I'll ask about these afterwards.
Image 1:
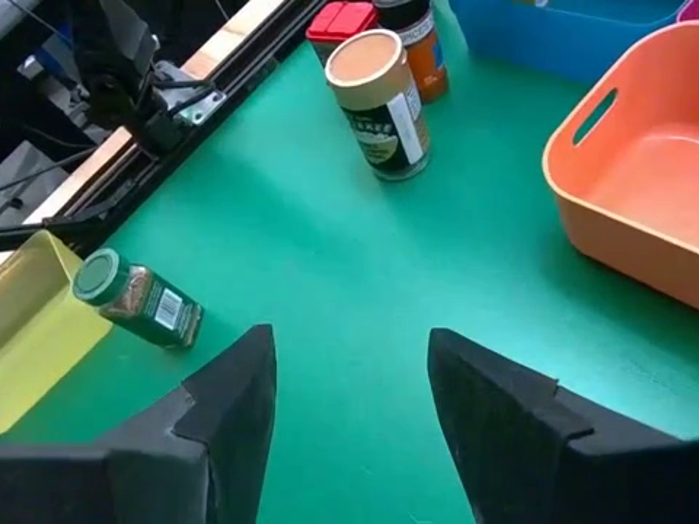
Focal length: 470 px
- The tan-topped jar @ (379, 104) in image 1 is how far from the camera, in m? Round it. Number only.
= 0.35
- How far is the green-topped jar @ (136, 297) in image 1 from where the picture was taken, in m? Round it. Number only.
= 0.35
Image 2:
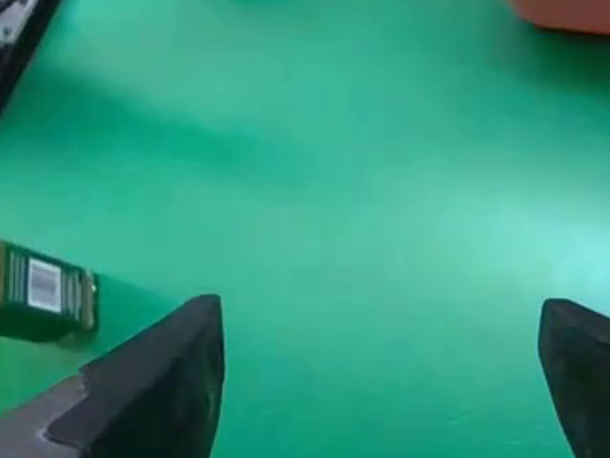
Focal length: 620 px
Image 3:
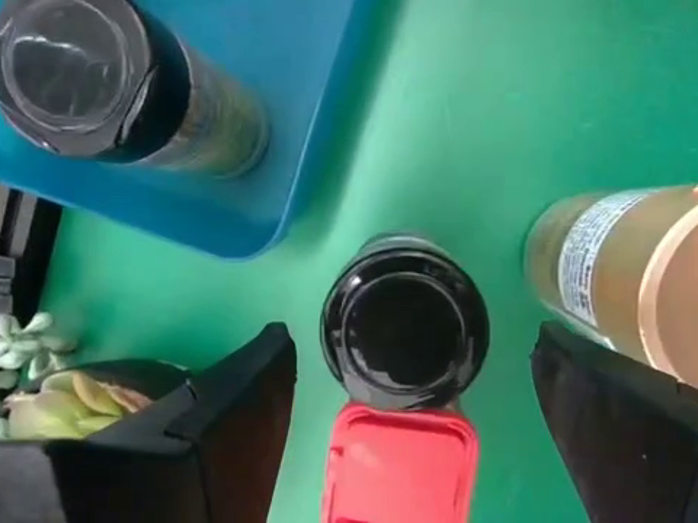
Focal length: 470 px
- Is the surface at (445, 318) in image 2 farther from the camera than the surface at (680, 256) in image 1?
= Yes.
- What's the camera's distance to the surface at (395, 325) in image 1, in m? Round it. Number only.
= 0.36
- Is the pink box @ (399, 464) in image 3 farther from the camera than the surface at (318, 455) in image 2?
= No.
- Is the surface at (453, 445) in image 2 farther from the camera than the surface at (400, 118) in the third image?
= Yes.
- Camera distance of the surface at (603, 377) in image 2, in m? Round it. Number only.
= 0.08
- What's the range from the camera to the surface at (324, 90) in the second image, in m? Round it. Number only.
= 0.38
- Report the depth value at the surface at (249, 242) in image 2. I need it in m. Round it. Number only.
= 0.36
